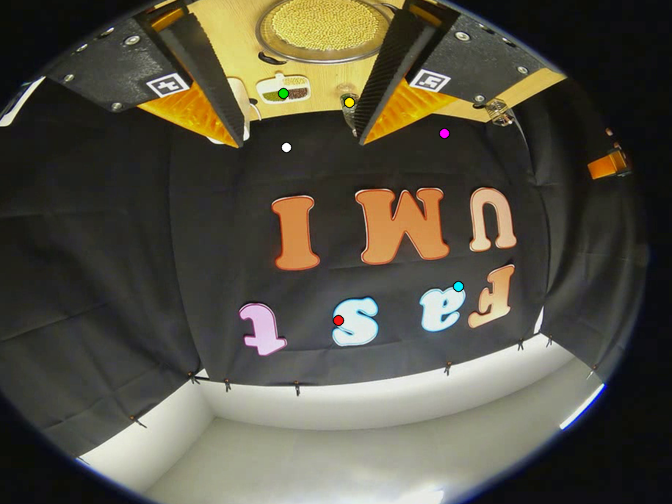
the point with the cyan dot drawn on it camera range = 0.914 m
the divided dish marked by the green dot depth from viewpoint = 0.541 m
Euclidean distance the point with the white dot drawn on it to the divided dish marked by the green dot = 0.291 m
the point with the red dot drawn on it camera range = 0.947 m
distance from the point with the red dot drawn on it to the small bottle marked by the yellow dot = 0.896 m
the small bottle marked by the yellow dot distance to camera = 0.554 m
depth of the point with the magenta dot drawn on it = 0.806 m
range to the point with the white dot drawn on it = 0.817 m
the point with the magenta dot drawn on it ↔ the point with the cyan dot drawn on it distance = 0.740 m
